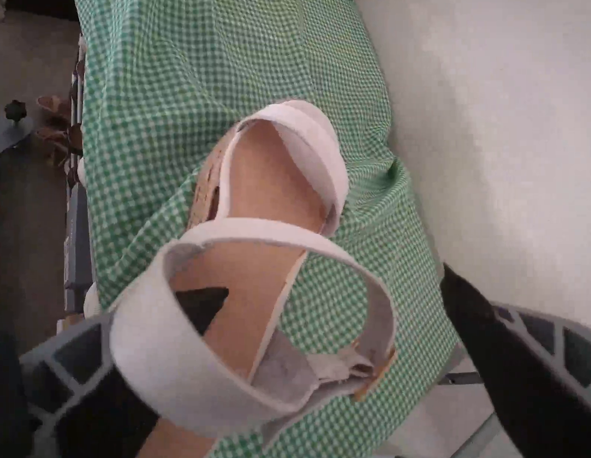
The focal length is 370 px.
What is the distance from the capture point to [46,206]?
3.230 ft

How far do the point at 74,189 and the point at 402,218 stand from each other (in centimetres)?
60.3

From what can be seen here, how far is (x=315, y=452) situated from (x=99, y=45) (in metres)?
0.32

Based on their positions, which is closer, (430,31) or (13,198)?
(430,31)

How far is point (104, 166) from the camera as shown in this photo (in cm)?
21.7

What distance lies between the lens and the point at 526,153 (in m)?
0.35

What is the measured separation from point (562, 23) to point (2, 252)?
4.041ft

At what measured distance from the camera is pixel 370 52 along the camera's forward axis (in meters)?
0.46

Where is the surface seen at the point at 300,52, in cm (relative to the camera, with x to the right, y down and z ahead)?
(0.2, -17.7, 35.0)

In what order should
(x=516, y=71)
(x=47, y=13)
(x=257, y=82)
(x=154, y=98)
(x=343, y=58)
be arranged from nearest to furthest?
(x=154, y=98)
(x=257, y=82)
(x=516, y=71)
(x=343, y=58)
(x=47, y=13)

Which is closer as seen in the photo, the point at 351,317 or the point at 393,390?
the point at 351,317

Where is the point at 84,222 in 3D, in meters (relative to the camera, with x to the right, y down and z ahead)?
(-0.366, -0.008, 0.623)

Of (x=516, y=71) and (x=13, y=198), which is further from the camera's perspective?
(x=13, y=198)

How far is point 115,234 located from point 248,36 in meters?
0.21

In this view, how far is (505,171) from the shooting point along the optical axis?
0.37 meters

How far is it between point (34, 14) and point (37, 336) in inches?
41.62

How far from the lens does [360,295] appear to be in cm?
25.8

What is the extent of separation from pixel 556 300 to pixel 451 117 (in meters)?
0.24

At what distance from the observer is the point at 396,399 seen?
27.9 cm

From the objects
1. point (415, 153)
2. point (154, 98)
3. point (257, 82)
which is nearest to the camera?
point (154, 98)

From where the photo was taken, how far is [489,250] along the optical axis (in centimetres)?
38.9

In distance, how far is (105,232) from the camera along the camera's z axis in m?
0.22

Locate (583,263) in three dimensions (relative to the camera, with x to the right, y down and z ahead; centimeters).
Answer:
(28.1, 3.8, 31.2)
